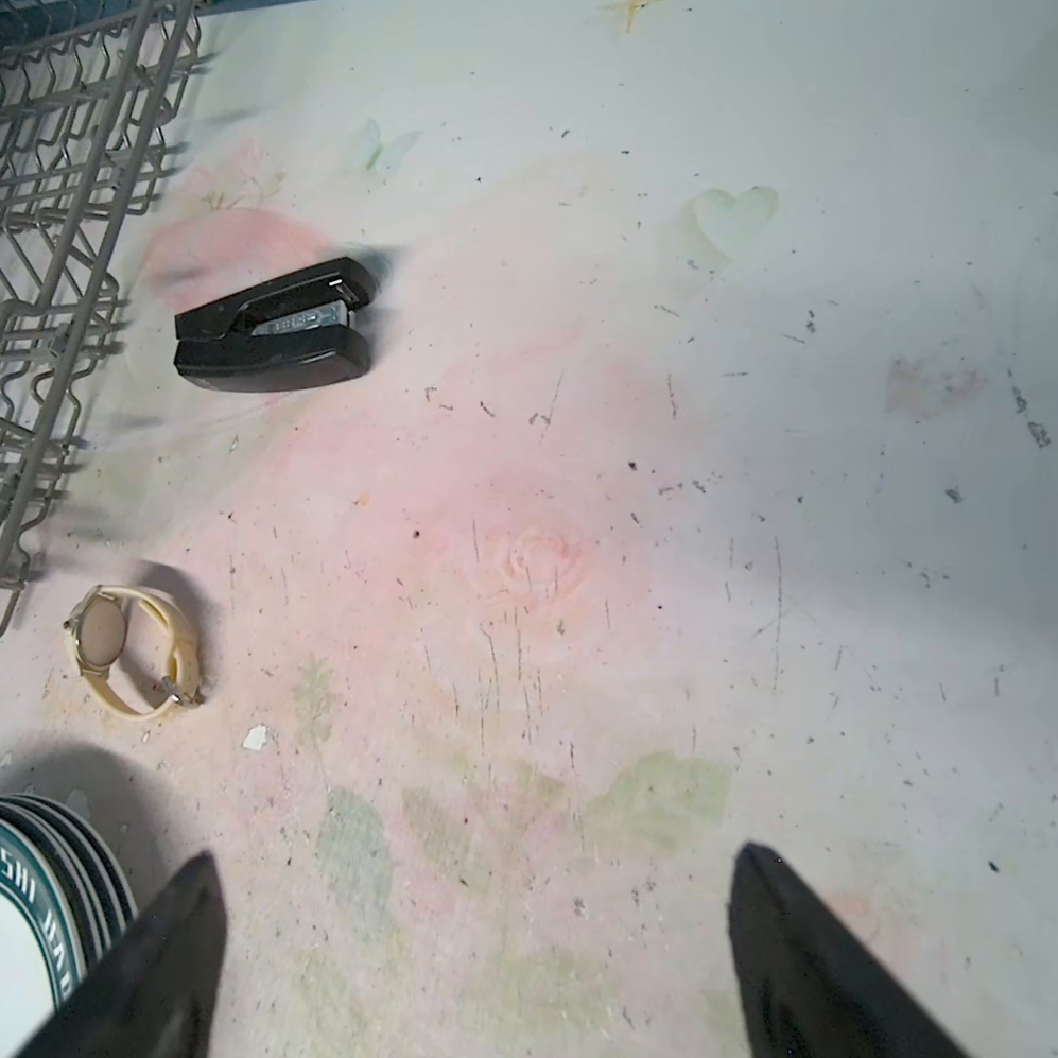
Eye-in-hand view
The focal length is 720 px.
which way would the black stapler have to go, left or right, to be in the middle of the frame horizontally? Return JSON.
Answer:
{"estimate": "right"}
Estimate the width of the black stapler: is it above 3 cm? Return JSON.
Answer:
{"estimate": true}
